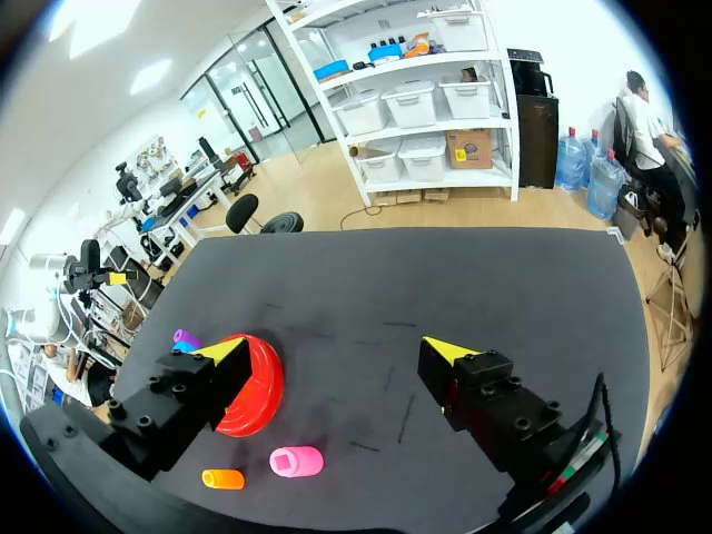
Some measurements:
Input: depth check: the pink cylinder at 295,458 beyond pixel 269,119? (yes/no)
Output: no
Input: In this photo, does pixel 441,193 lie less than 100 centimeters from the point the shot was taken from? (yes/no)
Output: no
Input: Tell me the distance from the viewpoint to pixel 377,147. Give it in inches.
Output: 58.3 inches
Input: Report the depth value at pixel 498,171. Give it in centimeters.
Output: 121.4 centimeters
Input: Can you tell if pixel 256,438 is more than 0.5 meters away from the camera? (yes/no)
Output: no
